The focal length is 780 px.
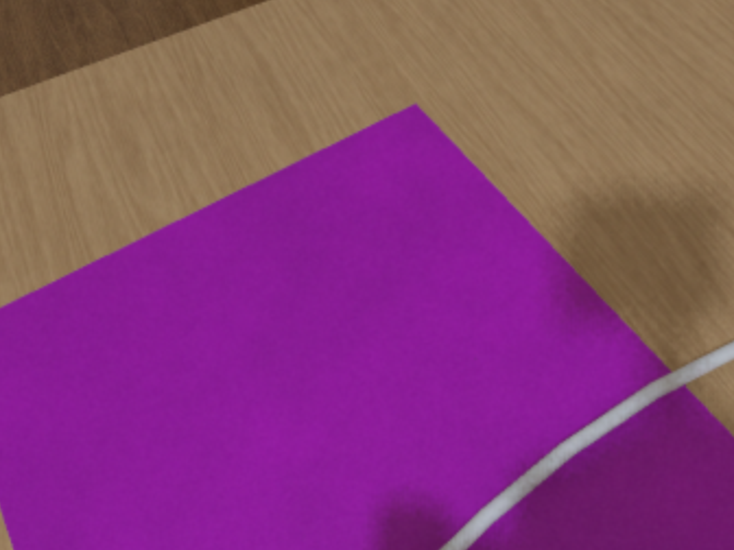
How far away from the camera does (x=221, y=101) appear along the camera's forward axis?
40.9 cm

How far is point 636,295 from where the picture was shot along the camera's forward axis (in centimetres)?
29.2

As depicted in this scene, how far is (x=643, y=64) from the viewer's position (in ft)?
1.221

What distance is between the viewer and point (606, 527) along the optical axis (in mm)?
238

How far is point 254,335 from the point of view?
12.37 inches

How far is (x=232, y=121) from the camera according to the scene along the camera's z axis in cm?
39.8

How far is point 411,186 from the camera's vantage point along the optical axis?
0.349m

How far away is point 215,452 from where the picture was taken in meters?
0.284

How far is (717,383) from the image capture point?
0.859 feet
